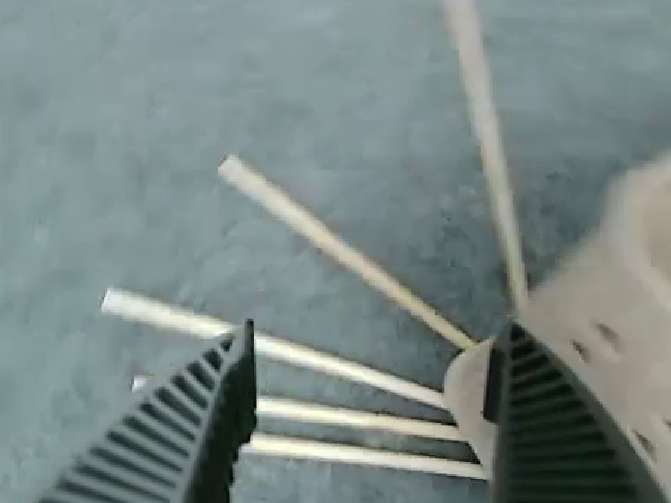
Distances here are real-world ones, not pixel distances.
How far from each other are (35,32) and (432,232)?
0.209 metres

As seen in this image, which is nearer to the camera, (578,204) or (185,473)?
(185,473)

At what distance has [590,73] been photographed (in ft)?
1.132

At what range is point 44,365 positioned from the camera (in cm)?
27.4

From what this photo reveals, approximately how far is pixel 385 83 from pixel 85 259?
0.541 feet

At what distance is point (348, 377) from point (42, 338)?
0.127m

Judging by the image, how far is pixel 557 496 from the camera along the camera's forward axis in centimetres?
8.4

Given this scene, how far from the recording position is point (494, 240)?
0.317 m

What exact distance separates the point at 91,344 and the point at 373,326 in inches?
4.69

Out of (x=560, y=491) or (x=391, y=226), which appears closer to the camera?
(x=560, y=491)

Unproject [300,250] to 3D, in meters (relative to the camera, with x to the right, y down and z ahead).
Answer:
(-0.016, 0.000, 0.303)

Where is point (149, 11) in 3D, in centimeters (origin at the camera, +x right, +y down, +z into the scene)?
(-9.1, -11.7, 32.6)

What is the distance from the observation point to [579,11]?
357mm

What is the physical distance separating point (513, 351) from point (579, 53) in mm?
277

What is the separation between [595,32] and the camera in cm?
35.2

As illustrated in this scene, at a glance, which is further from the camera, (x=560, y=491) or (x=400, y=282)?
(x=400, y=282)

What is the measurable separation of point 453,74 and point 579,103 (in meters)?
0.064

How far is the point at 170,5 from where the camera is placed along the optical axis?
32.9cm

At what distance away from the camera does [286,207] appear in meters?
0.309

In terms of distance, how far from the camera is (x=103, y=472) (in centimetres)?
8.9

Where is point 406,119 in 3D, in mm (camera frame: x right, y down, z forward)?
(35, -64, 329)
